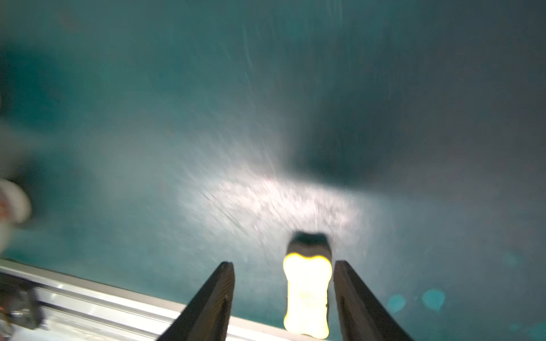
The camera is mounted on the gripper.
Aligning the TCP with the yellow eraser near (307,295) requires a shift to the right.
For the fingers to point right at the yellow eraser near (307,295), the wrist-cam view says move down.
